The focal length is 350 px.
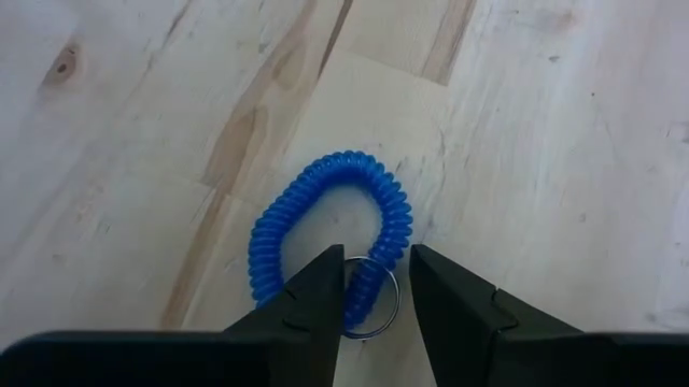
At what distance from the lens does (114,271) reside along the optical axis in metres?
0.105

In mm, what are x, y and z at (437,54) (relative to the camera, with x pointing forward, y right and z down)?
(125, 32, -51)

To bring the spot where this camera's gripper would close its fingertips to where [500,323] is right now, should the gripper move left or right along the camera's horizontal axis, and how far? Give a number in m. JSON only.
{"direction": "right", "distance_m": 0.017}

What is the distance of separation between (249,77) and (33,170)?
7.4 cm

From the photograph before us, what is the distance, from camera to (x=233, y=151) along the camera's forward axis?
0.114 metres

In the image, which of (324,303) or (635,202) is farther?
(635,202)

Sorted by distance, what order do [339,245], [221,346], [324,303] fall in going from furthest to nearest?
[339,245], [324,303], [221,346]

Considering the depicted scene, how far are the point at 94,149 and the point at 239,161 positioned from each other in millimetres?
47

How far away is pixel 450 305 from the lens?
7.6cm

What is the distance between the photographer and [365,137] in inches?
4.62

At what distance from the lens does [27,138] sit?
0.112 m

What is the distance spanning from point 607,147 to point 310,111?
10.4 cm

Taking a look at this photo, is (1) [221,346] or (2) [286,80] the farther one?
(2) [286,80]

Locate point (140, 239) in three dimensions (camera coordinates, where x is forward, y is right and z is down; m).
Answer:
(0.107, -0.064, 0.013)

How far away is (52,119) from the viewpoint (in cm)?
11.3

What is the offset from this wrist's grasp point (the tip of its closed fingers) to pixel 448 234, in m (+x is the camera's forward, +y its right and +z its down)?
(0.003, 0.022, -0.007)

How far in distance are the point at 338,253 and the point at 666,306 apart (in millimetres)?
108

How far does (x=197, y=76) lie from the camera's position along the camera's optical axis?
0.389 ft

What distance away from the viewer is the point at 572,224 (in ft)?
0.377

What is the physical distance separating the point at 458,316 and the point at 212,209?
3.10 inches

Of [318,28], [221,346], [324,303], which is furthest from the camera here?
[318,28]

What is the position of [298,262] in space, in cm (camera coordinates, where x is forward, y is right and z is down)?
(10.9, -1.5, 2.1)

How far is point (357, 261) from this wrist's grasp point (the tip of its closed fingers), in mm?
7

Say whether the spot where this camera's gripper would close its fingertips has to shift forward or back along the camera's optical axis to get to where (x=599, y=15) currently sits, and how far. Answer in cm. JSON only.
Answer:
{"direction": "forward", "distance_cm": 2.1}

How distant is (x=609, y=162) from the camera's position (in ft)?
0.393

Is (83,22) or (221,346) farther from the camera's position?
(83,22)

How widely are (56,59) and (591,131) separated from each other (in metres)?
0.186
